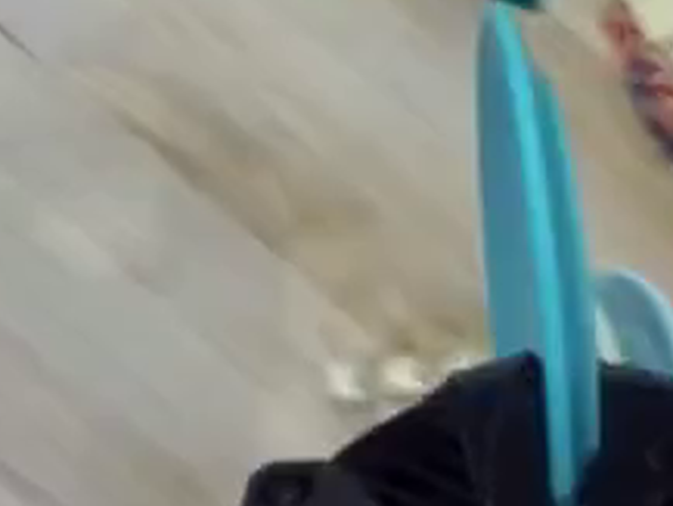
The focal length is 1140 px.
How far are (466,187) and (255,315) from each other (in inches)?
4.37

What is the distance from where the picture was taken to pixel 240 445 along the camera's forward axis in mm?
470

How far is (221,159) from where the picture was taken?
0.508 meters

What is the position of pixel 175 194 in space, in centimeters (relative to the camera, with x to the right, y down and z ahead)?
(-6.5, -2.4, 50.1)

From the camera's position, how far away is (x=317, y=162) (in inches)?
20.16

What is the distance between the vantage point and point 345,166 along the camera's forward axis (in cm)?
51.3

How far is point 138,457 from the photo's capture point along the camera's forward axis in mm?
465

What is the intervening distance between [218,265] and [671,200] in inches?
8.34

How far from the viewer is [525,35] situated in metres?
0.544

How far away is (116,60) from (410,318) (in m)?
0.167

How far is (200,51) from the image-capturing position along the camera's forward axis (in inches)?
20.55

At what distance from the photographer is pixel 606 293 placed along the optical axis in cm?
42.7

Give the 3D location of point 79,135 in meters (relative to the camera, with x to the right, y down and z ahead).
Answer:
(-0.104, -0.048, 0.504)

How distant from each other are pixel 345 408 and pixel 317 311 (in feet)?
0.141

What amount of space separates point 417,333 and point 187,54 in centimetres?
15.8

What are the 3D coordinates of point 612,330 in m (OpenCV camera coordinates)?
(0.105, 0.030, 0.424)

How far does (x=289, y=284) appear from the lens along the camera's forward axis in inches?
19.44

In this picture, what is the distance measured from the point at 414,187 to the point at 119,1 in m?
0.149
